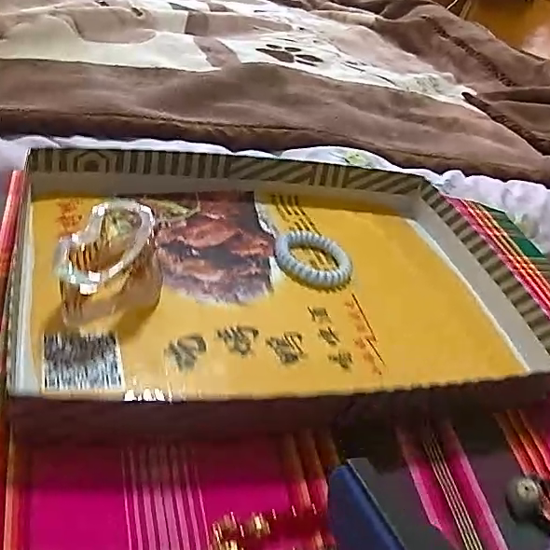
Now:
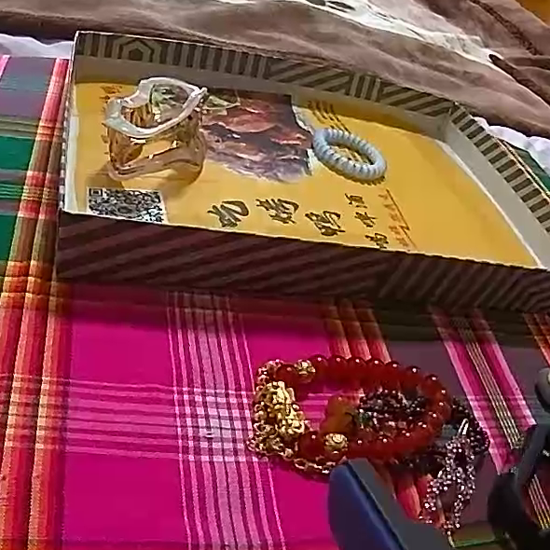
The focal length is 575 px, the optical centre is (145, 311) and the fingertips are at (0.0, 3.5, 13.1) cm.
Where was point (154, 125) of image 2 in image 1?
[105, 266]
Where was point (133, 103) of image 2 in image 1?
[82, 241]
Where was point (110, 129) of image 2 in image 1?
[59, 277]
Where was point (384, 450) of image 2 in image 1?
out of view
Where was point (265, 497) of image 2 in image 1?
out of view
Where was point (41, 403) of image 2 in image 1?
out of view
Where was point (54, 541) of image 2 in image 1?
out of view
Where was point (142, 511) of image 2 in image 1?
out of view
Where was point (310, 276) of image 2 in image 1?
[269, 420]
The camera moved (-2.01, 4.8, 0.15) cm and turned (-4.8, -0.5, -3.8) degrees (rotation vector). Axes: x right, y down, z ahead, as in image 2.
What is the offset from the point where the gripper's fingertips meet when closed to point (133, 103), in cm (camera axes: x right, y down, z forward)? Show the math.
Match in image 1: (82, 241)
Lens distortion: too large to triangulate
Estimated depth: about 29.6 cm
Right of the camera: about -0.6 cm
Down from the camera: about -11.3 cm
Offset = (right, down, depth) - fingertips = (-0.6, -11.3, 29.6) - (0.0, 3.5, 13.1) = (-0.6, -14.8, 16.5) cm
Would the fingertips close on that exact spot? no
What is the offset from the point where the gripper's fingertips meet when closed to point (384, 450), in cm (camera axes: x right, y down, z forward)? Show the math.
Match in image 1: out of view, so can't triangulate
Estimated depth: about 19.2 cm
Right of the camera: about 8.7 cm
Down from the camera: about 5.1 cm
Offset = (right, down, depth) - fingertips = (8.7, 5.1, 19.2) - (0.0, 3.5, 13.1) = (8.7, 1.6, 6.1) cm
Would the fingertips close on that exact spot? no
